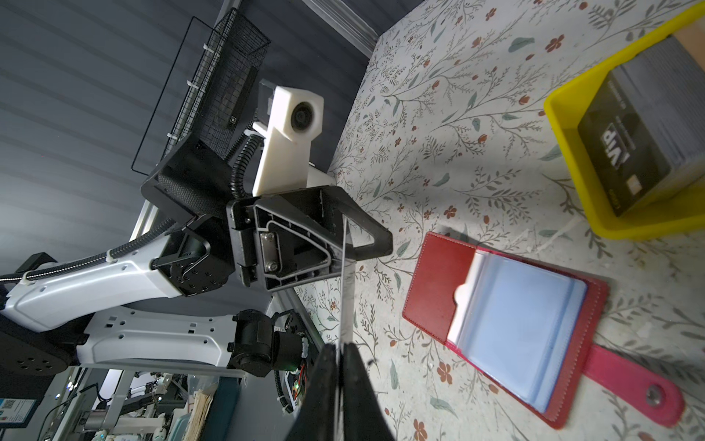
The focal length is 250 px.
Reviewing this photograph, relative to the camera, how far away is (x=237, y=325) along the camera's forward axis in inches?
17.05

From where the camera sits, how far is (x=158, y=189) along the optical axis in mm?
202

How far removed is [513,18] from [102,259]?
0.566 m

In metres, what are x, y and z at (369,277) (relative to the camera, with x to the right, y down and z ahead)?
(0.045, 0.093, 0.404)

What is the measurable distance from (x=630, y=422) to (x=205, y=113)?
2.505 feet

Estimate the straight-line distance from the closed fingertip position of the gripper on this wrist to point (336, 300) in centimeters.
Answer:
37.7

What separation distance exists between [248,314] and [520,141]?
0.475 meters

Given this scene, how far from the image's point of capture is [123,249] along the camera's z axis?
267 millimetres

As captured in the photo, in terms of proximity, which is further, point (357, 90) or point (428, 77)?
point (357, 90)

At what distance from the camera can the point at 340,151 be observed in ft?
2.240

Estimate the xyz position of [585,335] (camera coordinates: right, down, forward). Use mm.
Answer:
(174, 79, 177)

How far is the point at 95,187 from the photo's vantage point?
55.0cm

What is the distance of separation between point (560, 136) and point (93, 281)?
0.453 metres

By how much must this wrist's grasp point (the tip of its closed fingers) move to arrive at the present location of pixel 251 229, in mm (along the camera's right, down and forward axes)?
(-63, -43, 77)

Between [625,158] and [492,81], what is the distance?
0.652 ft

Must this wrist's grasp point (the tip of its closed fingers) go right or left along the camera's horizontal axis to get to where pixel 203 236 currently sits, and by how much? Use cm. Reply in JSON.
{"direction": "left", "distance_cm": 13.2}

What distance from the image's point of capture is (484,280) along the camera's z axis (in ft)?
0.811

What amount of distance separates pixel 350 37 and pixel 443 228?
66.5 cm

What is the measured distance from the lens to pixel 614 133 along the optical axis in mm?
176

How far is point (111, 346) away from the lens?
13.19 inches

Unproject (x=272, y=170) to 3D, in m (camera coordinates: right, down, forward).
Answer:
(-0.051, -0.031, 0.181)

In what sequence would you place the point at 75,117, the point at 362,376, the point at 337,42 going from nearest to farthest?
1. the point at 362,376
2. the point at 75,117
3. the point at 337,42

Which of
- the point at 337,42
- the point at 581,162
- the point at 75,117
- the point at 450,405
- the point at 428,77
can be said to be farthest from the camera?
the point at 337,42

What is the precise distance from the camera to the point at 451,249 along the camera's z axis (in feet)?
0.910

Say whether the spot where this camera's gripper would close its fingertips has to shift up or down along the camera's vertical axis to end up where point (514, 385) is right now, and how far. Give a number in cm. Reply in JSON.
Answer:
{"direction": "down", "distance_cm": 7.5}

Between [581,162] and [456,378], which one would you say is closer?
[581,162]

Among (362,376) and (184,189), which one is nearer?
(362,376)
